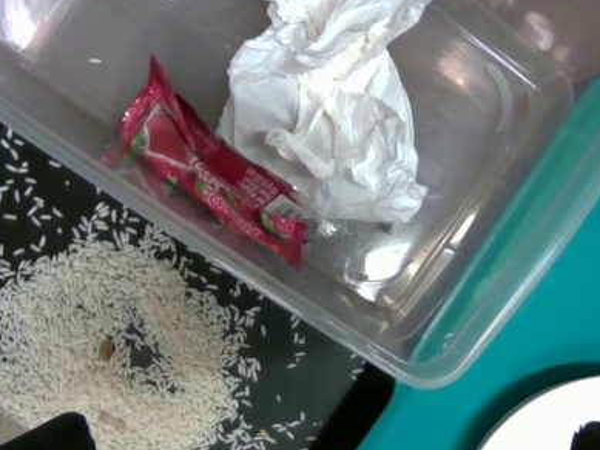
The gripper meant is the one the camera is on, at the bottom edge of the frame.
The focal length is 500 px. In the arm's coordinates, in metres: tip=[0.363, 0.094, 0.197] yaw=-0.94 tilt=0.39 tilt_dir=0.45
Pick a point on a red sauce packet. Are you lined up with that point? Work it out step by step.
Red sauce packet: pixel (167, 134)
Spot straight below the gripper: (312, 331)
Error right in the picture ≈ -0.072 m
Error up in the picture ≈ 0.086 m
Picture right, in the arm's axes = (cos(yaw), sin(yaw)) = (cos(-0.94), sin(-0.94)) = (0.590, -0.808)
Picture up, in the arm's axes = (-sin(yaw), cos(yaw)) = (0.808, 0.590)
Move = error right * picture right + error up * picture up = -0.072 * (0.590, -0.808) + 0.086 * (0.808, 0.590) = (0.027, 0.109) m
Goal = tip + move = (0.363, 0.094) + (0.027, 0.109) = (0.390, 0.203) m
Distance to move = sqrt(0.027^2 + 0.109^2) = 0.112 m
Lined up (within 0.02 m)? 0.112 >= 0.02, so no
